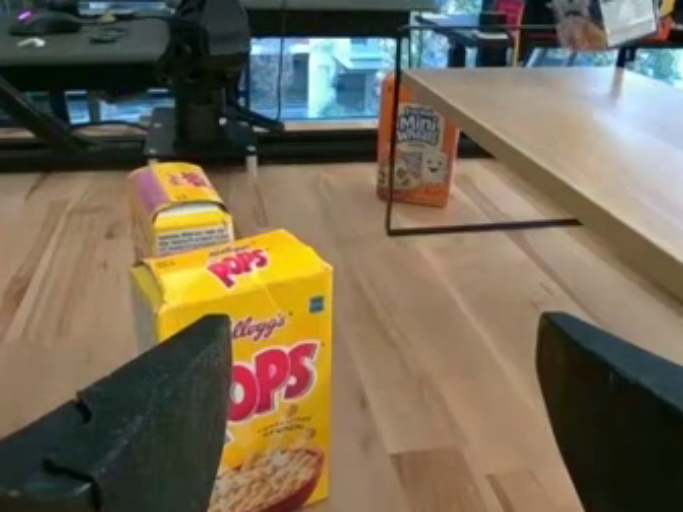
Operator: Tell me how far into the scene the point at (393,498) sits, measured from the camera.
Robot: 321 mm.
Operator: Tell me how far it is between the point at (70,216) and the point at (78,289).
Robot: 149 mm.
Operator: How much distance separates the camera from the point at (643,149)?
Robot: 343 mm.
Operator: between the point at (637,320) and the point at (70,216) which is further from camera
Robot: The point at (70,216).
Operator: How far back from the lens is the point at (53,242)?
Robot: 554 mm.
